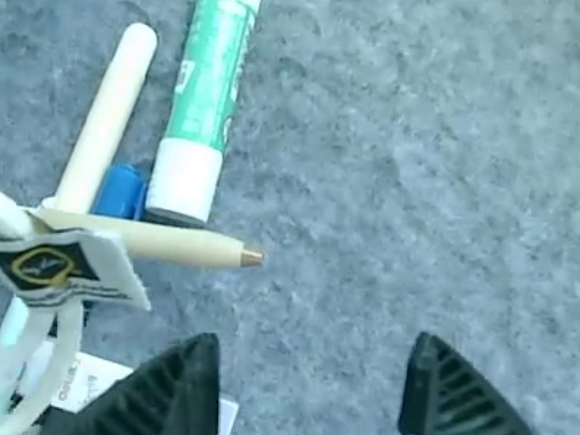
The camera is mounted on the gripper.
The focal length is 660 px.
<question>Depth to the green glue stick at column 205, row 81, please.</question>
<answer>20.1 centimetres</answer>
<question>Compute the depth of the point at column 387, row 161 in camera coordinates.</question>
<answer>21.9 centimetres</answer>
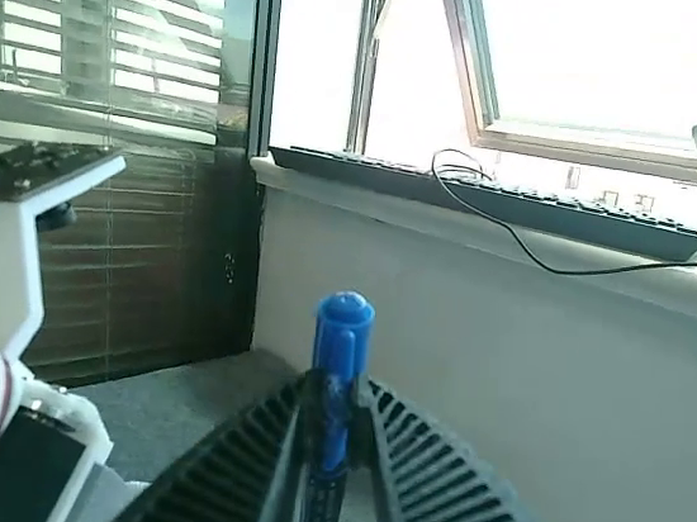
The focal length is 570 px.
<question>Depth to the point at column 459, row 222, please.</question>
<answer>51.7 centimetres</answer>
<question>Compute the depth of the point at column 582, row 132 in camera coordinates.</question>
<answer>88.6 centimetres</answer>
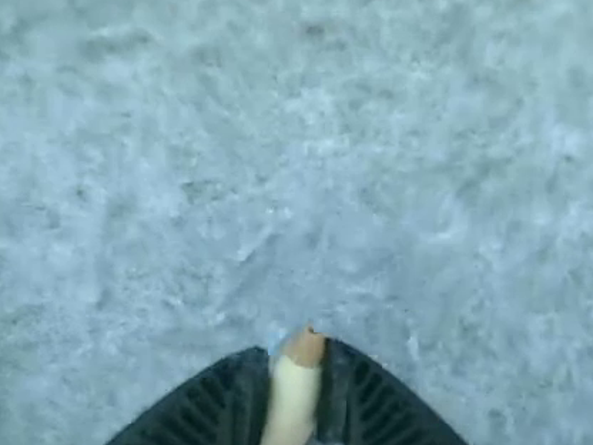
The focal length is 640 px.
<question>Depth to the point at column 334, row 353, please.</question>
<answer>12.0 centimetres</answer>
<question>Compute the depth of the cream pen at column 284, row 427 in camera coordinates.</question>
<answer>11.9 centimetres</answer>
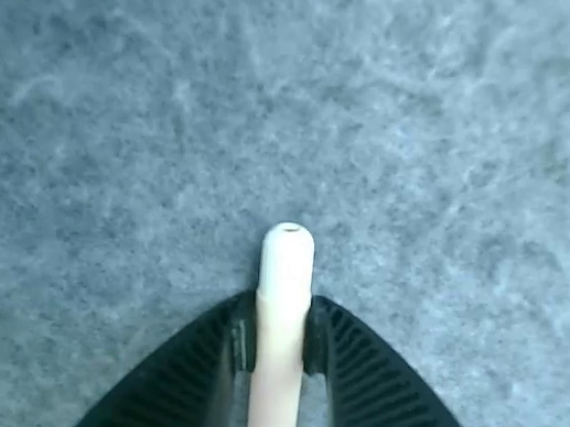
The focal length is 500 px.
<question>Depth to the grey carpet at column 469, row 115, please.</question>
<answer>10.2 centimetres</answer>
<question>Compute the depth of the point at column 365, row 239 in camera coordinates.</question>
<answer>11.3 centimetres</answer>
